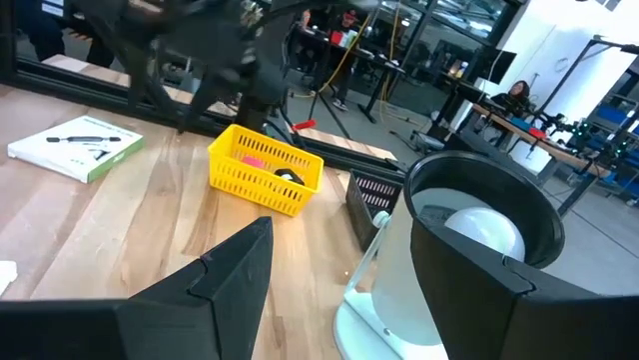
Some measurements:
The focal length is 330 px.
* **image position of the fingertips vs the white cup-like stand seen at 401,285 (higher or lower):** higher
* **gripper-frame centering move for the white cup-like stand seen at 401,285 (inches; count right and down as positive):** 2.1, 4.2
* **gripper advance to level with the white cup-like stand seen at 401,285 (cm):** 10.8
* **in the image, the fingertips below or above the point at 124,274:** above
